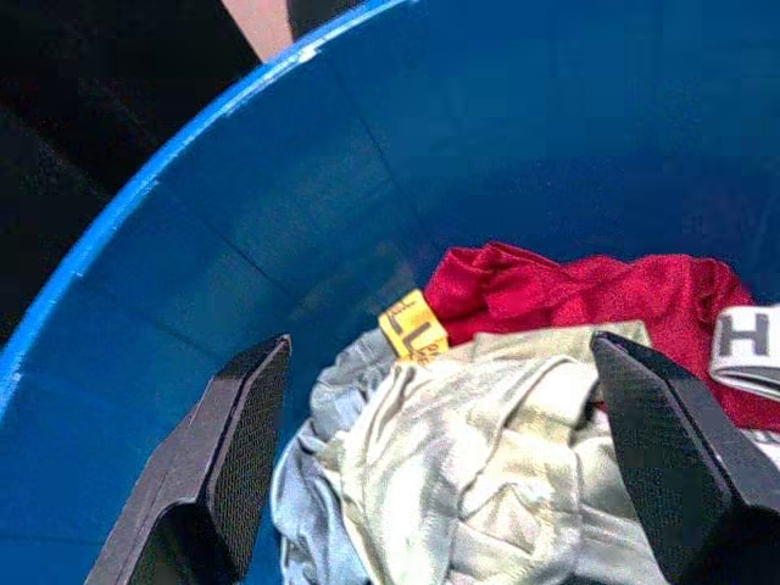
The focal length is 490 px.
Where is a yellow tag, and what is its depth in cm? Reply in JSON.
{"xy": [413, 326], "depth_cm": 27.7}
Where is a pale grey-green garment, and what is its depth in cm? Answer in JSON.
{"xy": [488, 462], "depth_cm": 17.5}
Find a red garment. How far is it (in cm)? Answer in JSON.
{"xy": [572, 293], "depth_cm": 24.1}
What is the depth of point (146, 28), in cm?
27.9
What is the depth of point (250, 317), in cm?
24.5
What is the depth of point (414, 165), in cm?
24.9
